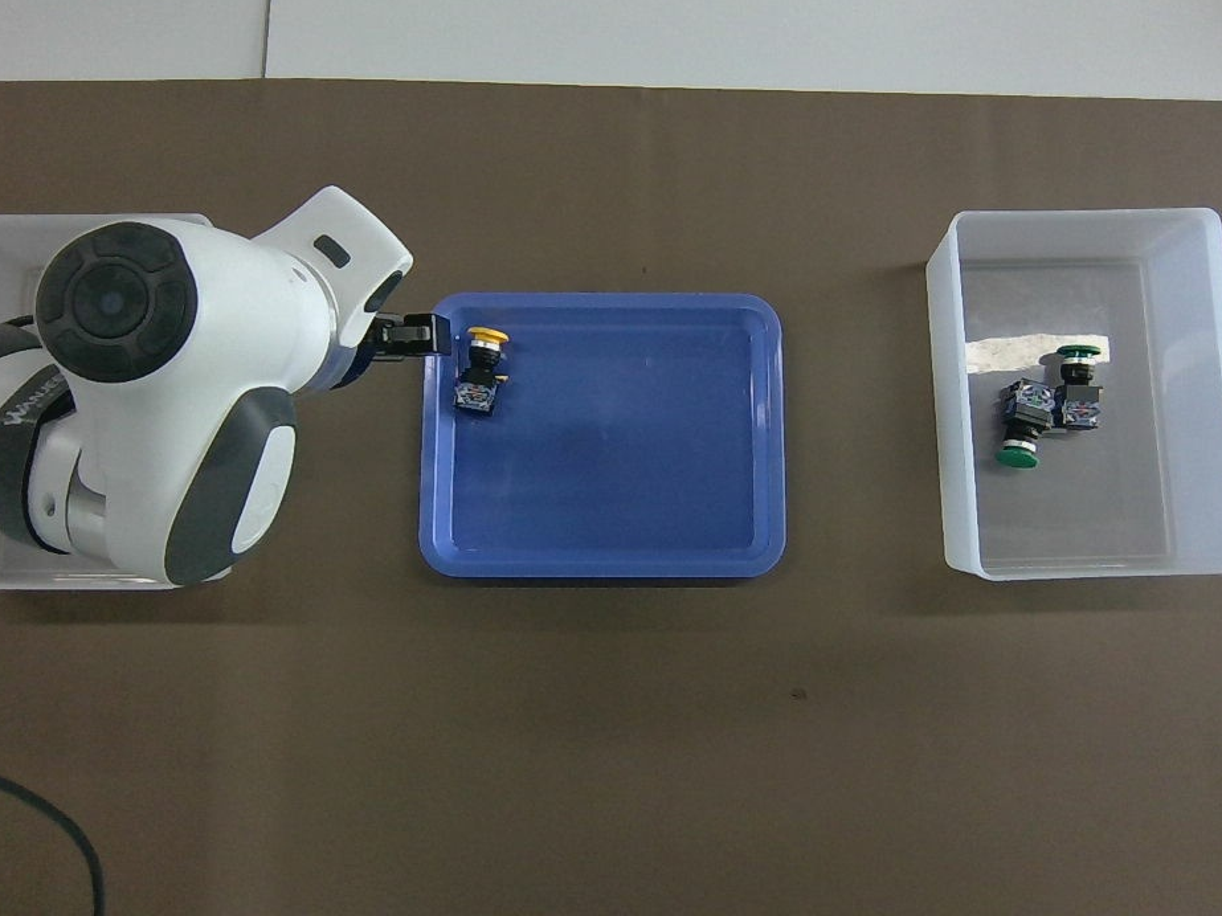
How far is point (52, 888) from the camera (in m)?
0.799
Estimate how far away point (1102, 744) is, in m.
0.849
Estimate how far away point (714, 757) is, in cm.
84.5
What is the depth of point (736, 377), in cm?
88.8
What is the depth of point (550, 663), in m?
0.852
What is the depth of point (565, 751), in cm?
84.5
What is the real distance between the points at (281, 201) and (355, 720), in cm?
51.0
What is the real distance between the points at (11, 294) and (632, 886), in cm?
81.9
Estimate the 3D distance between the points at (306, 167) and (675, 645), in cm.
60.0
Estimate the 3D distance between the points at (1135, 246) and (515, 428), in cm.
64.0
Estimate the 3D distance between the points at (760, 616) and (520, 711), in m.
0.242
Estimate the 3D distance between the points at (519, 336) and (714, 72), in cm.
34.3
